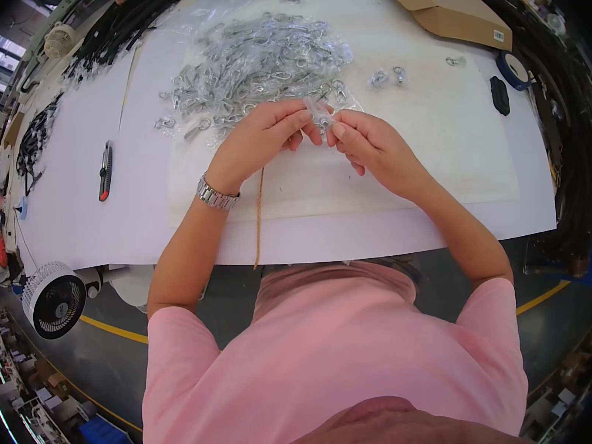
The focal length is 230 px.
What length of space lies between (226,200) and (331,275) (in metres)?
0.279

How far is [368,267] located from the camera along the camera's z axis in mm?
460

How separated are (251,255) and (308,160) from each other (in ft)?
0.572

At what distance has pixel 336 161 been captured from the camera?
346mm

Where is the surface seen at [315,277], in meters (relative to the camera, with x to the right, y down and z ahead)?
(0.041, 0.115, 0.462)

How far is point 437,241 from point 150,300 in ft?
1.546

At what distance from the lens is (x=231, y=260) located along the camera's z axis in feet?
1.148

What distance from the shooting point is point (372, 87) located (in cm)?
33.3

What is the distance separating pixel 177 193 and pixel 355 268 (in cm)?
38.4

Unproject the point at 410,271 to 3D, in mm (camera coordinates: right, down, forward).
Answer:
(265, 113, 469)

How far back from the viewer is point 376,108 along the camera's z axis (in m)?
0.344

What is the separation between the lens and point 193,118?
0.368m

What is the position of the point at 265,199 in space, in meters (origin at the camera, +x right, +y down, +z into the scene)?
(-0.048, -0.035, 0.349)

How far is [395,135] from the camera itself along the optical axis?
22.6 centimetres

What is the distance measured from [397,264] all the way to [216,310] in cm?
101.0

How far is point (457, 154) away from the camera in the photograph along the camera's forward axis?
31.9 cm

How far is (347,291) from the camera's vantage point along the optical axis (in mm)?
328

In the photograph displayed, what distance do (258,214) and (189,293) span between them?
0.165 meters
